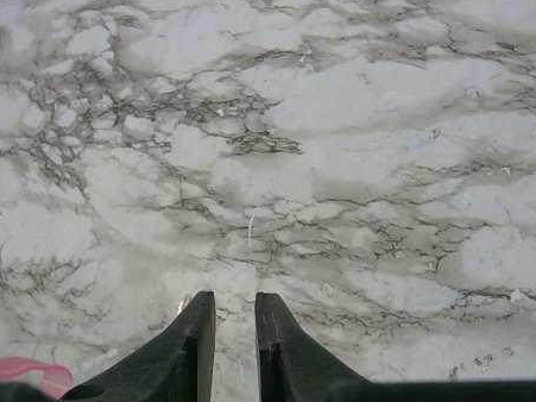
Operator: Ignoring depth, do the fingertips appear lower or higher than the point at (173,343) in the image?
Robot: Higher
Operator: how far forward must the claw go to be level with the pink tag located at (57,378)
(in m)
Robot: Roughly 0.078 m
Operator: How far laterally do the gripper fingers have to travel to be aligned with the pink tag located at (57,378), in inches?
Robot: 6.1 in to the left
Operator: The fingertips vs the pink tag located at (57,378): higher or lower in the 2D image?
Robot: Higher
